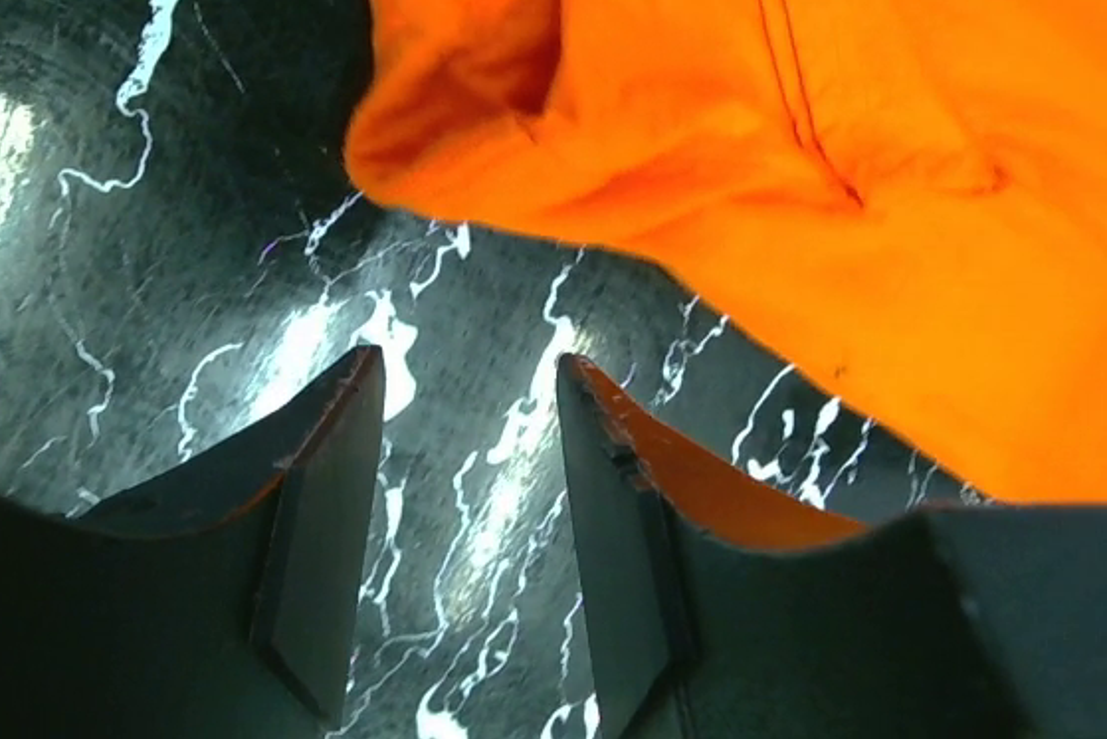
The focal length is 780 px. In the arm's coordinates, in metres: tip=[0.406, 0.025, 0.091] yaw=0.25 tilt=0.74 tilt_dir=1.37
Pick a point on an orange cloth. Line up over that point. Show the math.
Orange cloth: pixel (769, 44)
Going straight down, the gripper lands at: (370, 287)
Offset right in the image: about 0.123 m
Offset up in the image: about 0.071 m
Image right, in the arm's axes = (cos(yaw), sin(yaw)) = (cos(0.25), sin(0.25)) = (0.969, 0.247)
Image up, in the arm's axes = (-sin(yaw), cos(yaw)) = (-0.247, 0.969)
Move = offset right * image right + offset up * image up = 0.123 * (0.969, 0.247) + 0.071 * (-0.247, 0.969) = (0.102, 0.099) m
Target = tip + move = (0.406, 0.025) + (0.102, 0.099) = (0.508, 0.124) m
Distance to move = sqrt(0.102^2 + 0.099^2) = 0.142 m
Lined up already (within 0.02 m)? 0.142 >= 0.02, so no
